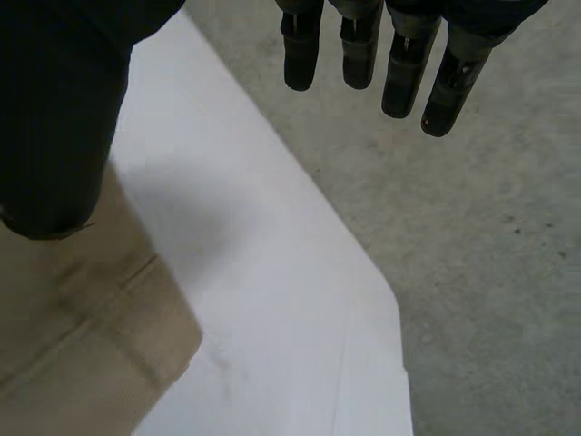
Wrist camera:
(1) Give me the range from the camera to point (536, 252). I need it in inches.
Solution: about 20.9 in
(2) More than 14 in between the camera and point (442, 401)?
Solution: yes
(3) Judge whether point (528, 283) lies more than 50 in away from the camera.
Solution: no
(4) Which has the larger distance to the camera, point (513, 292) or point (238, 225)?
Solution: point (513, 292)
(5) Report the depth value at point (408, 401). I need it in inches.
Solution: about 15.8 in
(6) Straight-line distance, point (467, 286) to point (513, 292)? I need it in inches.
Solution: about 2.7 in
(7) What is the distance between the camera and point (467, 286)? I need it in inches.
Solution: about 22.7 in
